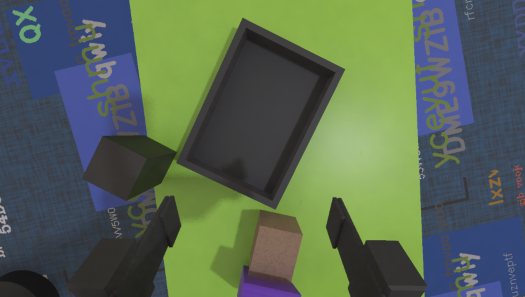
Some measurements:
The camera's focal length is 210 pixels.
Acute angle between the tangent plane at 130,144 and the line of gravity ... 0 deg
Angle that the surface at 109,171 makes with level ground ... 0 deg
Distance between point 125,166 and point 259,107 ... 14.3cm
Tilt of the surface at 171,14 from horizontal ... 0 deg
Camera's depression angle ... 86 deg
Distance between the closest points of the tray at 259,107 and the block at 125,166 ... 1.2cm
